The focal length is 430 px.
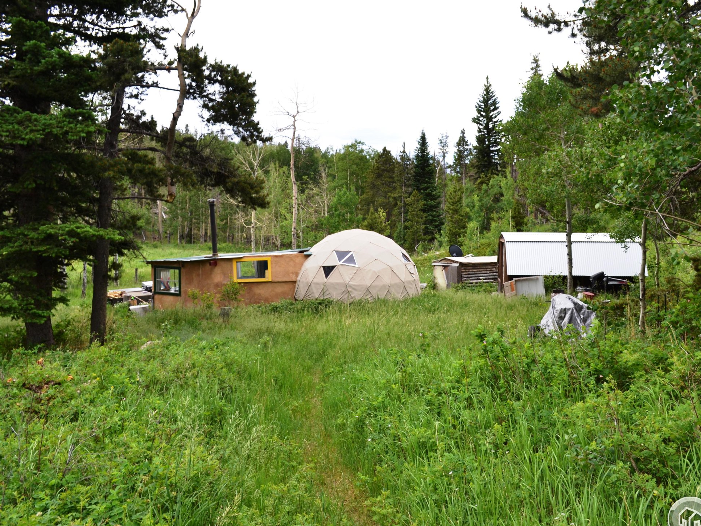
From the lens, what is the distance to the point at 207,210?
50600 millimetres

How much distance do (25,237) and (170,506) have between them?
6177 mm

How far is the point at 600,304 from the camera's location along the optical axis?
8.73 meters

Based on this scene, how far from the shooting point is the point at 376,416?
5.11 metres

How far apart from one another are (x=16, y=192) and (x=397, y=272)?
42.8 feet

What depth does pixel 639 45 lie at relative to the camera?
3903mm

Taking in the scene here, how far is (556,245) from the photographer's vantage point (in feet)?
63.1

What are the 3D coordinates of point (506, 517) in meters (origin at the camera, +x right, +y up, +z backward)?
(1.07, -1.73, -2.96)

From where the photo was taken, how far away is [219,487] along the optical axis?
3.38m

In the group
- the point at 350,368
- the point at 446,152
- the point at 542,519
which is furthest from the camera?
the point at 446,152

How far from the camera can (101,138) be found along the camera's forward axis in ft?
35.0

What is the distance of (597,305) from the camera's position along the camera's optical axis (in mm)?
8324

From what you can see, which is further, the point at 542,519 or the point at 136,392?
the point at 136,392

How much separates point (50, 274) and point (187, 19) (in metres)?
6.77

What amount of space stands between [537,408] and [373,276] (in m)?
13.4

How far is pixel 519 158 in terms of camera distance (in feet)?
68.0

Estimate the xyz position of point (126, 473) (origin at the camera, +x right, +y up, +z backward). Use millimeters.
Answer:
(-1561, -1470, -3232)

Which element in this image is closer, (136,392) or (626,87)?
(626,87)

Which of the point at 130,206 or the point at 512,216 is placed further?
the point at 512,216

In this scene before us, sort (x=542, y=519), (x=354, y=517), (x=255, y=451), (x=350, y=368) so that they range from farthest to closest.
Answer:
(x=350, y=368) > (x=255, y=451) > (x=354, y=517) > (x=542, y=519)

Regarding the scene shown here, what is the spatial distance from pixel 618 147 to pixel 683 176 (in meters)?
0.70

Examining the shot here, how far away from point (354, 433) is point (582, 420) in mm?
2505

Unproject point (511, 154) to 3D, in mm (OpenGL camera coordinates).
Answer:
(8210, 5537, -21106)
